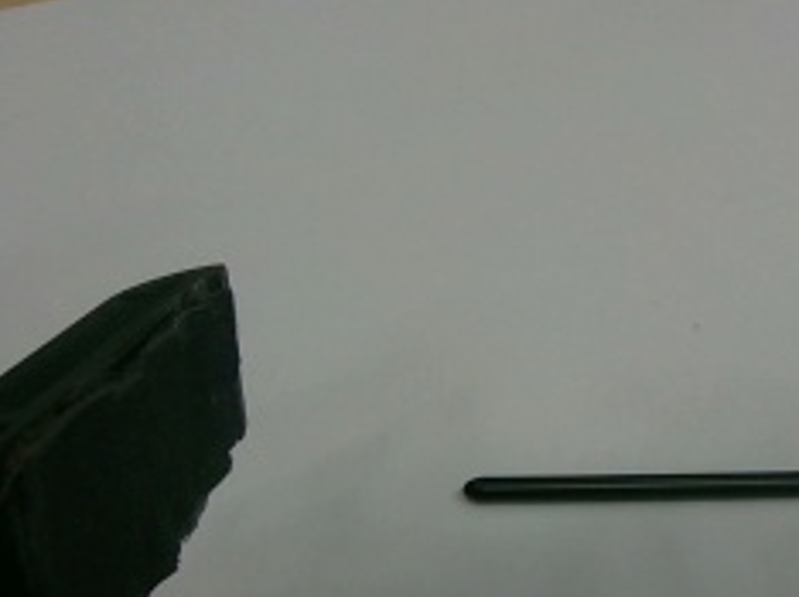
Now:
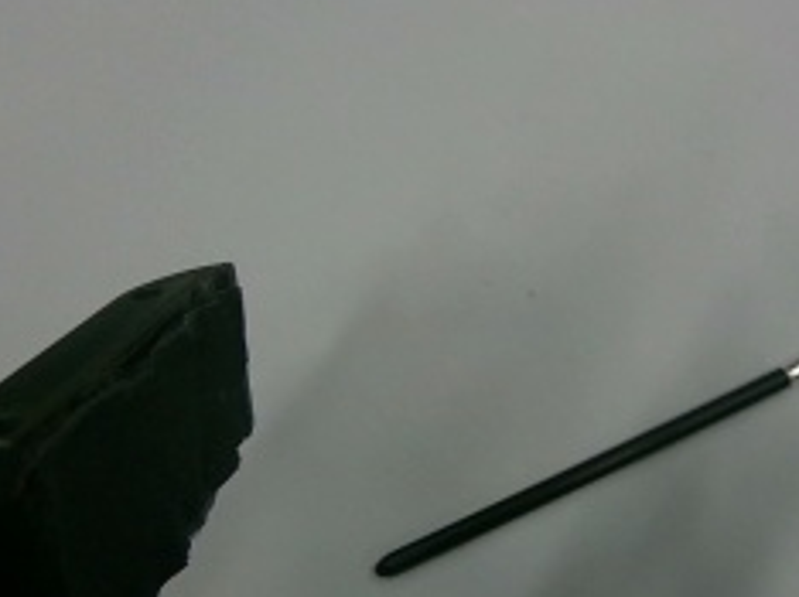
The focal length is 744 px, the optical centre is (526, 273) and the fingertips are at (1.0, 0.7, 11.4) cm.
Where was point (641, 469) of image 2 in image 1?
[769, 505]
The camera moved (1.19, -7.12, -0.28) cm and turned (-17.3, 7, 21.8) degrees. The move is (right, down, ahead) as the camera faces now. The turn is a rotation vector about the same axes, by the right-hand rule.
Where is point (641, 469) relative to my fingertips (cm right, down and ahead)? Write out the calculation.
Match in image 1: (769, 505)
Lens distortion: small
With the camera's turn undone = (769, 505) rotated by (17.3, -7, -21.8) degrees = (691, 192)
Disparity in y = 192 - 469 = -277 px
Pixels from centre = 192 - 273 = -81 px
Depth = (focal length * move down - pixels from centre * move ahead) / disparity = (744 * (-7.12) - (-81) * (-0.28)) / (-277) = (-5297.28 - 22.68) / (-277) = -5319.96 / (-277) = 19.2 cm
Right of the camera = (x - centre x) * depth / focal length = (641 - 526) * 19.2 / 744 = 3.0 cm
Down from the camera = (y - centre y) * depth / focal length = (469 - 273) * 19.2 / 744 = 5.1 cm
From the fingertips = (right, down, depth) - fingertips = (3.0, 5.1, 19.2) - (1.0, 0.7, 11.4) = (2.0, 4.4, 7.8) cm
Is that point where the fingertips would close? no
